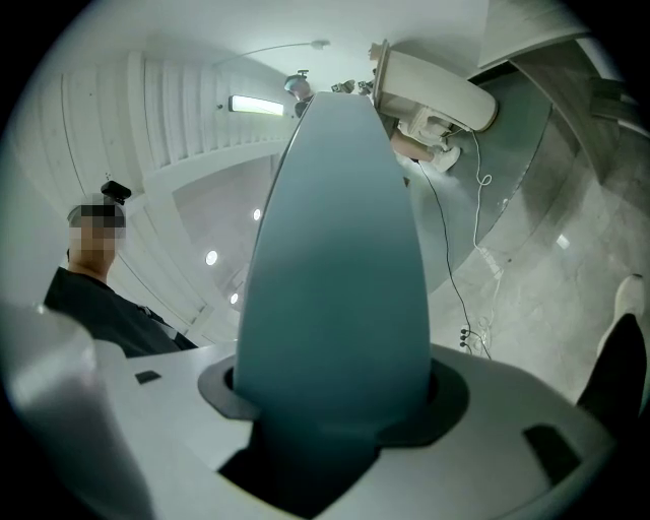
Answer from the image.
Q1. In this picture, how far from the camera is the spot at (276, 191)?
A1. 3.2 inches.

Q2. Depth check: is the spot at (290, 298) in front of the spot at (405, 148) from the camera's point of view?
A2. Yep.

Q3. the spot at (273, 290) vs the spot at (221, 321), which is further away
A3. The spot at (221, 321).

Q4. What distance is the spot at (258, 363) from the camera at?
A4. 2.2 inches.

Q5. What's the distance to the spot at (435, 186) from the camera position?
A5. 47.3 inches.

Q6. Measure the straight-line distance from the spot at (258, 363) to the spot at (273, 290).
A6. 1.3 inches.

